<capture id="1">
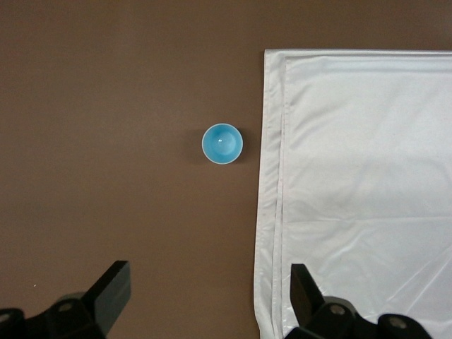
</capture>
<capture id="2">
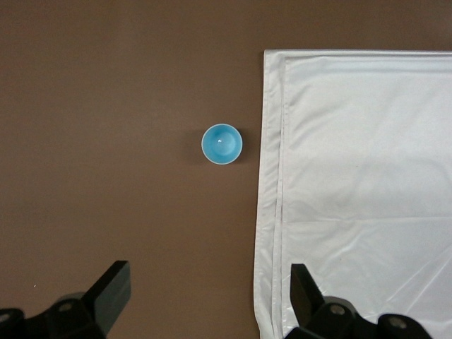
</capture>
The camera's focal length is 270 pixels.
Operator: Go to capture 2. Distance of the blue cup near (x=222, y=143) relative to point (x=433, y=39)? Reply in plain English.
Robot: Looks like 48.5 centimeters.
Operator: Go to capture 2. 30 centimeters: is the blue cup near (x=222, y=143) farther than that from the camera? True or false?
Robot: true
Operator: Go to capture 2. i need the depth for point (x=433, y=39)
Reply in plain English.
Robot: 56.2 centimeters.
